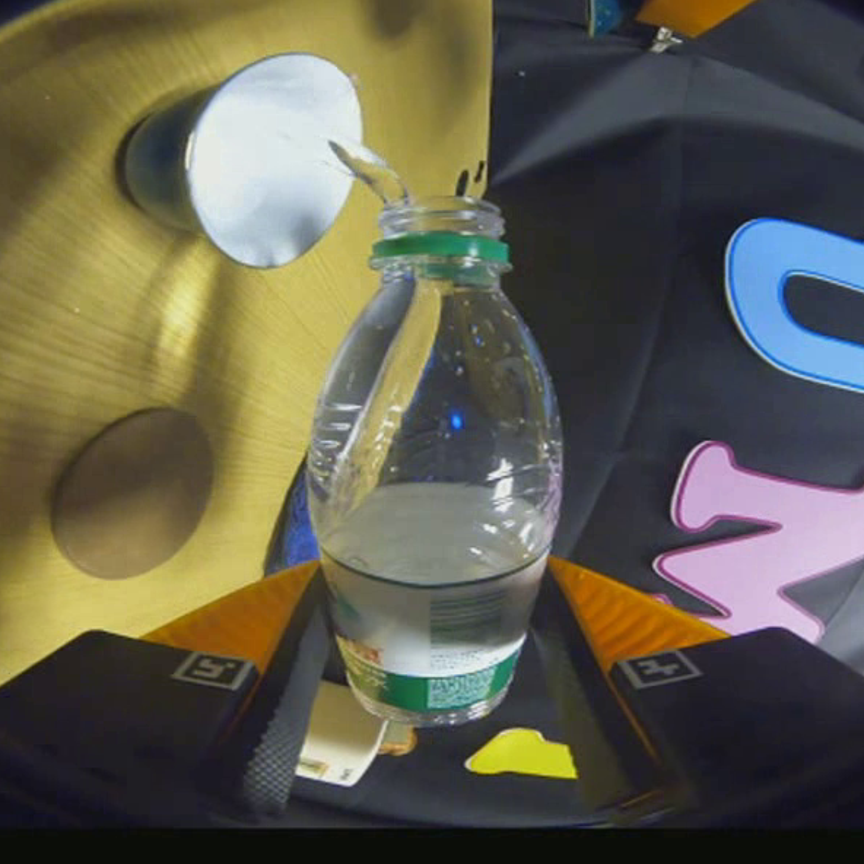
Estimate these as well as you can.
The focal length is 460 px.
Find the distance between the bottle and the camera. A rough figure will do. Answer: The bottle sits about 10 cm away.
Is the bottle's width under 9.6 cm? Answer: Yes
